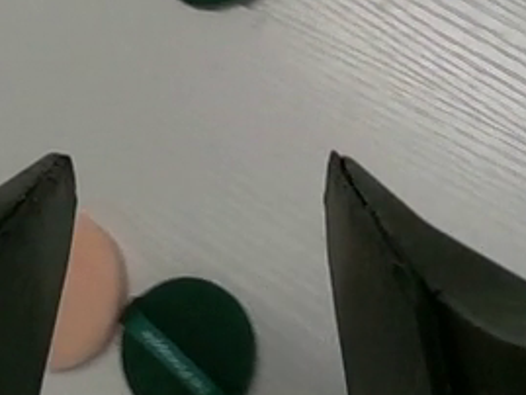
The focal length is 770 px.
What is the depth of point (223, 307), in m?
0.270
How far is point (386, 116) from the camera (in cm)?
26.8
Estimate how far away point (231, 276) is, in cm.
27.6
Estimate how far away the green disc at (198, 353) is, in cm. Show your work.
True size ≈ 5.0 cm
Edge pixels: (122, 353), (257, 353)
Apparent size = 257 - 122 = 135 px
Distance = focal length · true size / apparent size = 770 · 5.0 / 135 = 28.5 cm
